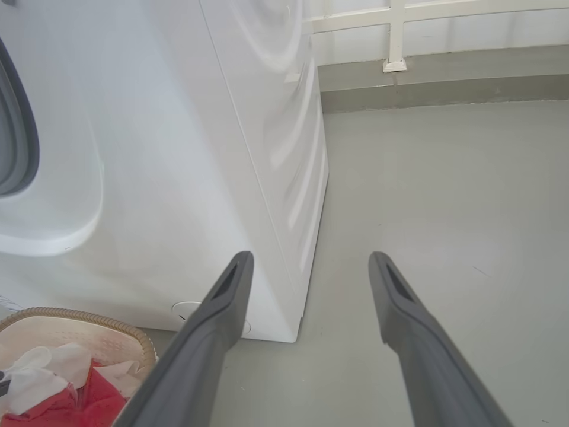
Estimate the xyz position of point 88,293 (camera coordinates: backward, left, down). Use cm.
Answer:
(-41.1, 27.7, 11.3)

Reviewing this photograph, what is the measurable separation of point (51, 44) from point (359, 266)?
494 mm

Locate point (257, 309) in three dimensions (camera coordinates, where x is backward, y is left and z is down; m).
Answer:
(-0.359, 0.035, 0.121)

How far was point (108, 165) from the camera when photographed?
0.229 metres

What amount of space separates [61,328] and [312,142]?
500mm

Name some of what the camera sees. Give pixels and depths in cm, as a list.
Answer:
- low white rail (396, 59): 97.7 cm

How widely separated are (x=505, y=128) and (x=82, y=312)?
102.4 centimetres

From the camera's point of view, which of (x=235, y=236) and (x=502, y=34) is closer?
(x=235, y=236)

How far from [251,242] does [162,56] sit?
15.7cm

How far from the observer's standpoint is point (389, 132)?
85.9 centimetres

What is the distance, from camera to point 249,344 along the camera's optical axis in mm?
463

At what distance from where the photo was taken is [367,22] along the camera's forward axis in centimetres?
95.2

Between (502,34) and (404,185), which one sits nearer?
(404,185)

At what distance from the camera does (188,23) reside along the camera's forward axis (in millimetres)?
181

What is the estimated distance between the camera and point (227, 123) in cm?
22.9

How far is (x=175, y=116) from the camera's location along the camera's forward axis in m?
0.189

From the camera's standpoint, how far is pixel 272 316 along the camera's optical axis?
0.365 meters
